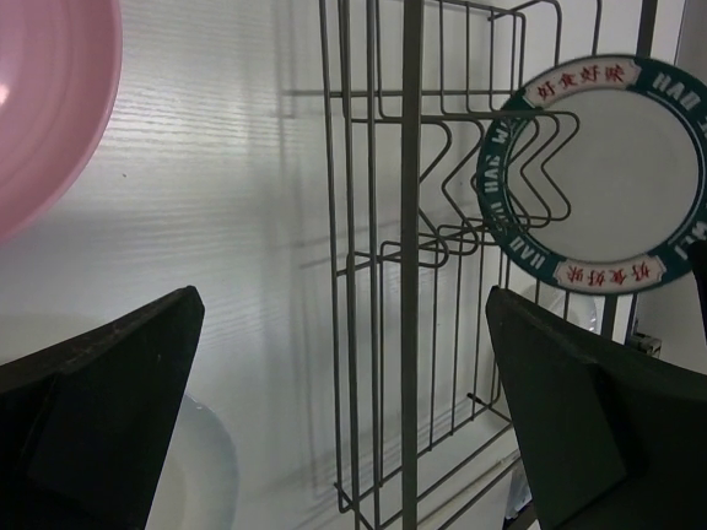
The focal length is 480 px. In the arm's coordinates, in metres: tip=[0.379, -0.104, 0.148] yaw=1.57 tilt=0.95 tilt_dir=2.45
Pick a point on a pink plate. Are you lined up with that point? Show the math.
Pink plate: pixel (43, 17)
Where the gripper would land if lowered vertically: (170, 234)
Error right in the picture: about -0.047 m
Error up in the picture: about 0.098 m
Picture right, in the arm's axes = (cos(yaw), sin(yaw)) = (cos(1.57), sin(1.57)) = (0.001, 1.000)
Picture up, in the arm's axes = (-sin(yaw), cos(yaw)) = (-1.000, 0.001)
Move = error right * picture right + error up * picture up = -0.047 * (0.001, 1.000) + 0.098 * (-1.000, 0.001) = (-0.098, -0.047) m
Goal = tip + move = (0.379, -0.104) + (-0.098, -0.047) = (0.281, -0.151) m
Length of the move = sqrt((-0.098)^2 + (-0.047)^2) = 0.109 m
Lined up (within 0.02 m)? 0.109 >= 0.02, so no
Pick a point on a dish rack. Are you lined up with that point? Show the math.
Dish rack: pixel (392, 27)
Where the gripper would land if lowered vertically: (170, 234)
Error right in the picture: about 0.155 m
Error up in the picture: about 0.122 m
Picture right, in the arm's axes = (cos(yaw), sin(yaw)) = (cos(1.57), sin(1.57)) = (0.001, 1.000)
Picture up, in the arm's axes = (-sin(yaw), cos(yaw)) = (-1.000, 0.001)
Move = error right * picture right + error up * picture up = 0.155 * (0.001, 1.000) + 0.122 * (-1.000, 0.001) = (-0.122, 0.155) m
Goal = tip + move = (0.379, -0.104) + (-0.122, 0.155) = (0.257, 0.051) m
Length of the move = sqrt((-0.122)^2 + 0.155^2) = 0.197 m
Lined up (within 0.02 m)? 0.197 >= 0.02, so no
